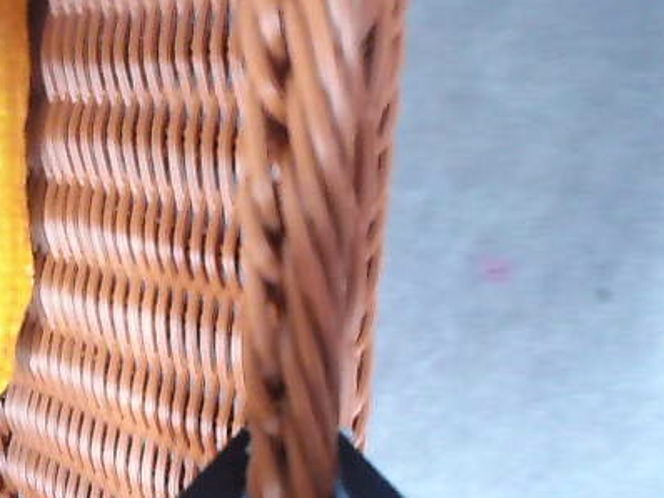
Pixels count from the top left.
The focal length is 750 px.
Pixel (603, 472) or the basket at (137, 273): which one is farther away from the camera? Reply in plain English.
The farther one is pixel (603, 472).
Pixel (583, 62) or pixel (42, 341): which one is farther away from the camera? Reply in plain English.
The farther one is pixel (583, 62).
Pixel (414, 401) or pixel (119, 112): which one is farther away from the camera? Reply in plain English.
The farther one is pixel (414, 401).
